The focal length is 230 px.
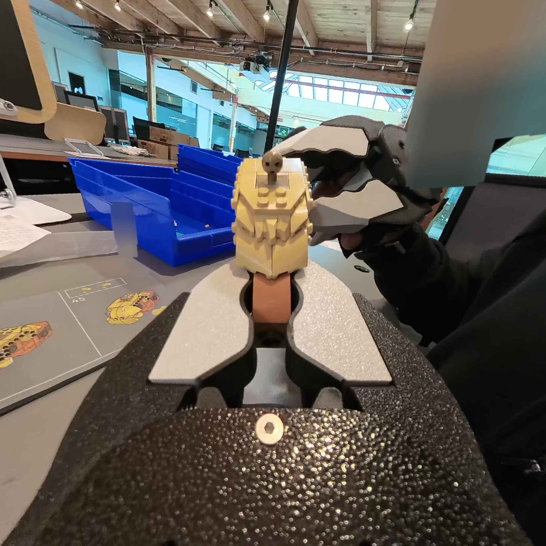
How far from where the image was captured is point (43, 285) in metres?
0.253

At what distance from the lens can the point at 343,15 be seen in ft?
12.514

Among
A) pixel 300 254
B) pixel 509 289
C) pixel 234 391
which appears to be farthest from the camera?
pixel 509 289

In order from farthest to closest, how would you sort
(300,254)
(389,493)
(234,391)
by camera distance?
1. (300,254)
2. (234,391)
3. (389,493)

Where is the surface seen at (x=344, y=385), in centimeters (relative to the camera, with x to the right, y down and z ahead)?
(1.9, 3.0, 6.2)

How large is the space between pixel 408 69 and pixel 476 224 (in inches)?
222.14

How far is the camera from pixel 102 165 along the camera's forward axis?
0.440 meters

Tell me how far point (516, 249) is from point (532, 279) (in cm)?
5.4

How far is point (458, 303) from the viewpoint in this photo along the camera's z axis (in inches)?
11.32

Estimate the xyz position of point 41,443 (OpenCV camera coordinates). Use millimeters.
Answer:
(-137, 101, 135)

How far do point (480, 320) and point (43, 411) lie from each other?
0.339 meters

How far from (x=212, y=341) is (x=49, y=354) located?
0.196m

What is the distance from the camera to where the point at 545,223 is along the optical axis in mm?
203

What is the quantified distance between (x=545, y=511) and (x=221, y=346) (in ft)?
0.627

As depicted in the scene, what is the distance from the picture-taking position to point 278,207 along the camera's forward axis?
99 millimetres

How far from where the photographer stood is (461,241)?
720 mm

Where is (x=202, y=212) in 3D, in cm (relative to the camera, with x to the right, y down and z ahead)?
(-16.7, -14.3, 53.8)

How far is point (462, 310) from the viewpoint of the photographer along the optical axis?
0.289 metres

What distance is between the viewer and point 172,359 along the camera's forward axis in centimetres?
6.7

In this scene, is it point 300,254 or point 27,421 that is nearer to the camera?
point 300,254

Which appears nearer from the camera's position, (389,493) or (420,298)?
(389,493)

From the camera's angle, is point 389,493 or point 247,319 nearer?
point 389,493

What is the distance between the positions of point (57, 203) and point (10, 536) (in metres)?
0.623
